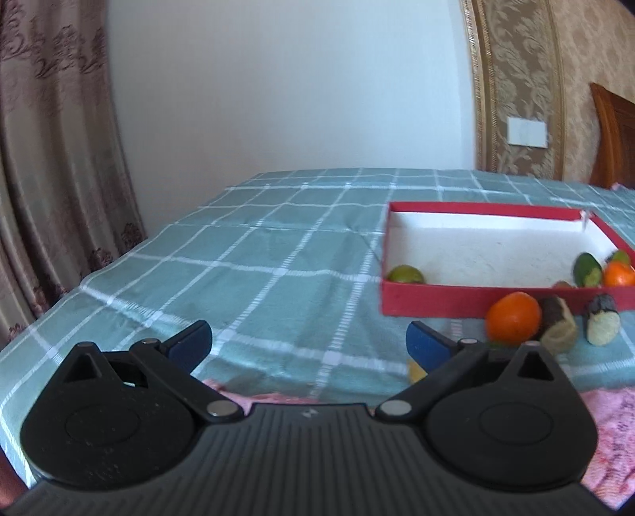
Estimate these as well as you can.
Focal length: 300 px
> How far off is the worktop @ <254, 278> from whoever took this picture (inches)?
It's roughly 12.2 in from the lens.
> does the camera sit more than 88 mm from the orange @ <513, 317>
yes
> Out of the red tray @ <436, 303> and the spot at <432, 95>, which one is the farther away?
That's the spot at <432, 95>.
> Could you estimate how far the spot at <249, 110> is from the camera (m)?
Looks like 0.847 m.
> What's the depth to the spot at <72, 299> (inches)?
11.8 in from the camera.
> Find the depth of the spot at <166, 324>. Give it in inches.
The spot at <166, 324> sits about 9.7 in away.
